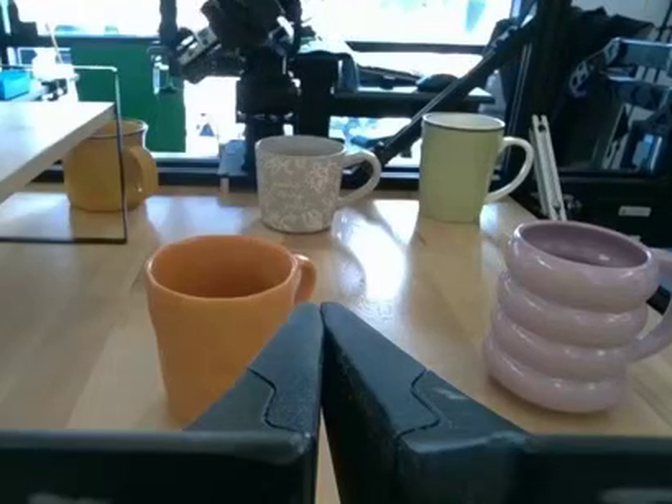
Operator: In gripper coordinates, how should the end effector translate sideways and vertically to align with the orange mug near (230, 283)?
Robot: 3.3 centimeters to the left; 9.1 centimeters down
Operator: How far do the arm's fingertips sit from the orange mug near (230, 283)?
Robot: approx. 23.1 centimeters
